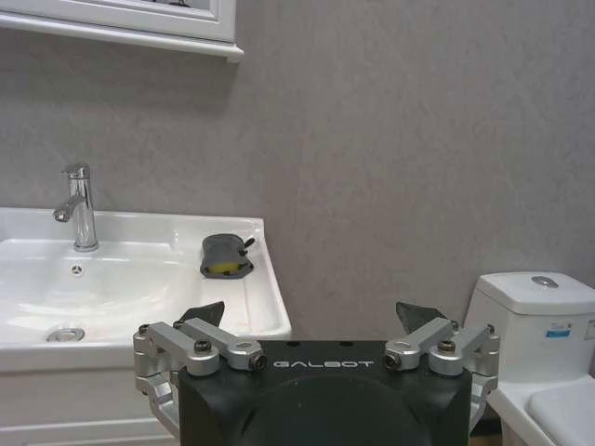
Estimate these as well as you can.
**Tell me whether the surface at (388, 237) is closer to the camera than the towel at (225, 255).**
no

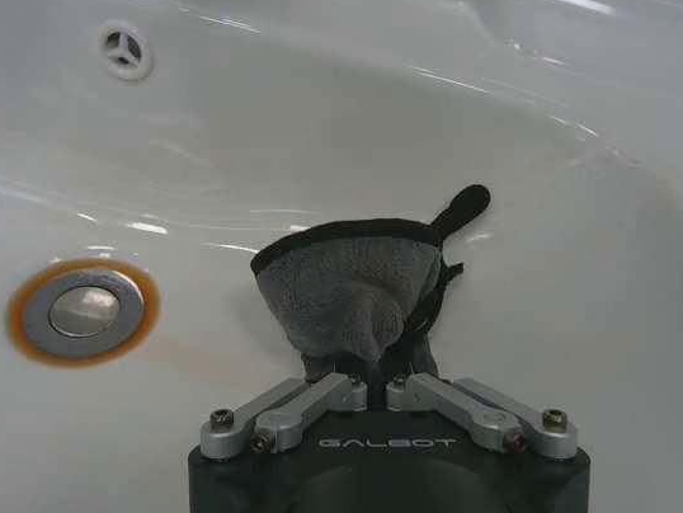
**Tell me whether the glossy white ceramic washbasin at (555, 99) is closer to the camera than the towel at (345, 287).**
no

